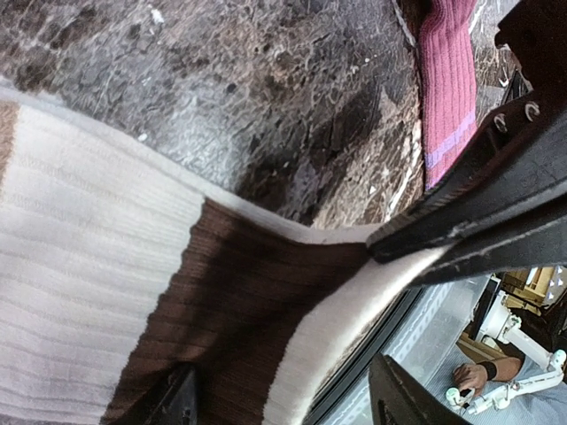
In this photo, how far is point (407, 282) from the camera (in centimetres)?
6.8

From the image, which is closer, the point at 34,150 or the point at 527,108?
the point at 34,150

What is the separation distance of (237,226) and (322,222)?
0.131ft

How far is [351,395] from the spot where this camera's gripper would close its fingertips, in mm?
171

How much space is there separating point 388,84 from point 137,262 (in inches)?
4.46

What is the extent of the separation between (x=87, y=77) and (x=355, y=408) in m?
0.313

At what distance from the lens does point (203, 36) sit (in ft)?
0.207

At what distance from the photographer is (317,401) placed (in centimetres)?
18.5

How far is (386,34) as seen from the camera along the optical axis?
0.337 feet

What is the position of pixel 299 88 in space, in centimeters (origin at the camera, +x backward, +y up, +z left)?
(-8.6, 3.8, -0.7)

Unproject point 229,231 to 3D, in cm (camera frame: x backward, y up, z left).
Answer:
(-8.5, -0.5, 1.3)

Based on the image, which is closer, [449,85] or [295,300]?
[295,300]

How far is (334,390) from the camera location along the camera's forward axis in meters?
0.193

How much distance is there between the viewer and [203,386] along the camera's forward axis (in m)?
0.087

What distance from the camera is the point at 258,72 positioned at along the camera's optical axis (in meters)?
0.076

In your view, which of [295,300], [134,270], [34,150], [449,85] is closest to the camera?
[34,150]

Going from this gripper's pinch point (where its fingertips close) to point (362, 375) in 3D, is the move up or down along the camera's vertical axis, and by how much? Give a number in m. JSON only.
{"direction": "down", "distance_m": 0.080}

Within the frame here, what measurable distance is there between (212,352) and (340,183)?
0.076 metres

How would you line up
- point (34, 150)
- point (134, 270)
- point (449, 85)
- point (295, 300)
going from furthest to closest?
point (449, 85), point (295, 300), point (134, 270), point (34, 150)

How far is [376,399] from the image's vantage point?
80 millimetres

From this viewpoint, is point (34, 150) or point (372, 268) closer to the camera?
point (34, 150)

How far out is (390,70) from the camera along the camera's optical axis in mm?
111

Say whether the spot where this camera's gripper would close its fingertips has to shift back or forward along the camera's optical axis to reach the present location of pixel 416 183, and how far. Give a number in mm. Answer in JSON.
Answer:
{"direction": "forward", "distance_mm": 67}

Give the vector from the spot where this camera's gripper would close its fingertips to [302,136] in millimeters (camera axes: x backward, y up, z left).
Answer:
(-3, 76, -6)

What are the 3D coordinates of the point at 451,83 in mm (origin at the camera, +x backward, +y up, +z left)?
(-143, 74, -100)

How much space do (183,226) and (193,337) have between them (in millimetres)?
35
